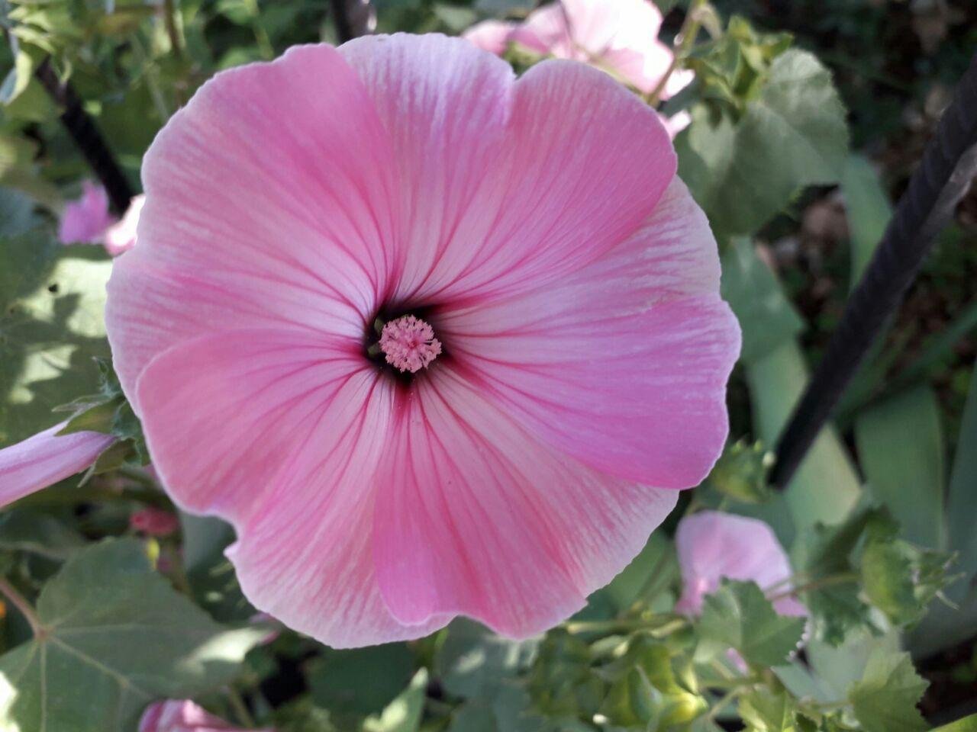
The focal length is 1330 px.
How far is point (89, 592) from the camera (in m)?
0.21
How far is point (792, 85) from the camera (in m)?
0.21
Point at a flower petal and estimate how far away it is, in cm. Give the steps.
Location: (258, 212)
Opposite edges: (123, 384), (358, 80)
Size in pixels = √((358 − 123)² + (384 − 80)²) = 384 px
Real size ≈ 4.5 cm
Depth = focal length × real size ÷ size in pixels = 1330 × 4.5 ÷ 384 = 15.6 cm
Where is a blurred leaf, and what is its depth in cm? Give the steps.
Location: (827, 453)
Opposite edges: (766, 355), (836, 521)
Size in pixels = √((836 − 766)² + (521 − 355)²) = 180 px
Real size ≈ 4.6 cm
Depth = focal length × real size ÷ size in pixels = 1330 × 4.6 ÷ 180 = 34.0 cm
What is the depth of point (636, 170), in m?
0.16
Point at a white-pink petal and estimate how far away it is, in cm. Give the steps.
Location: (731, 558)
Opposite edges: (675, 542), (791, 577)
Size in pixels = √((791 − 675)² + (577 − 542)²) = 121 px
Real size ≈ 2.2 cm
Depth = focal length × real size ÷ size in pixels = 1330 × 2.2 ÷ 121 = 24.2 cm
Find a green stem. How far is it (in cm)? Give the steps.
Location: (818, 585)
Opposite edges: (768, 598), (858, 575)
Size in pixels = √((858 − 768)² + (598 − 575)²) = 93 px
Real size ≈ 1.5 cm
Depth = focal length × real size ÷ size in pixels = 1330 × 1.5 ÷ 93 = 21.5 cm
